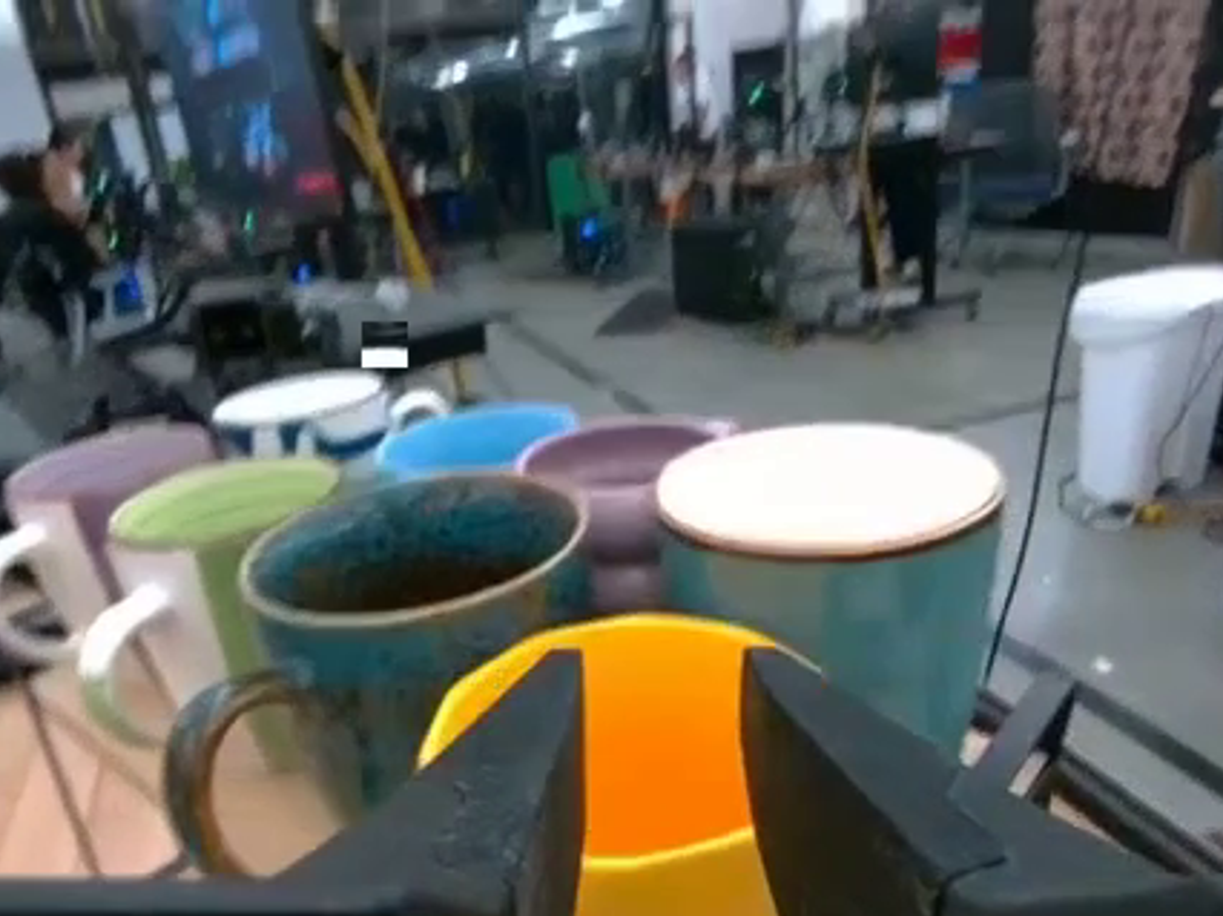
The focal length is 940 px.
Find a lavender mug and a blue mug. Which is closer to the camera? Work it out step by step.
Lavender mug: at (607, 458), depth ~ 36.0 cm
Blue mug: at (831, 518), depth ~ 23.5 cm
Depths: 23.5 < 36.0
Closer to the camera: blue mug
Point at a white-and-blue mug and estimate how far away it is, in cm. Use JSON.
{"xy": [314, 414], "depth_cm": 44.5}
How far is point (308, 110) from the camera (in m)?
1.016
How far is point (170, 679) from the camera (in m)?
0.324
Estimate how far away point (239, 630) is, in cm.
31.5
